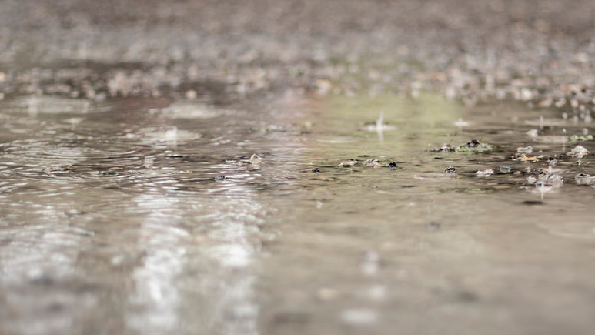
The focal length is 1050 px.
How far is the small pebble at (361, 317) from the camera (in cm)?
282.0
